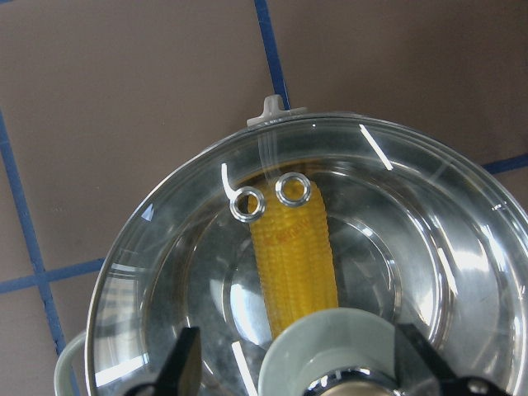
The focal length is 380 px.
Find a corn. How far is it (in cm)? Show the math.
Pixel: (289, 235)
Edges: (257, 263), (331, 251)
Size in the image = sqrt((331 - 257)**2 + (263 - 251)**2) = 75 px
Real size ~ 5.0 cm
Depth = focal length * real size / size in the image = 380 * 5.0 / 75 = 25.3 cm
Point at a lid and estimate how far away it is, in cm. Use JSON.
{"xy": [426, 235], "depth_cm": 25.8}
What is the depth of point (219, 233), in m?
0.275
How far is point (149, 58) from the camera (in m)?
0.317
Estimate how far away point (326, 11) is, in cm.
31.3
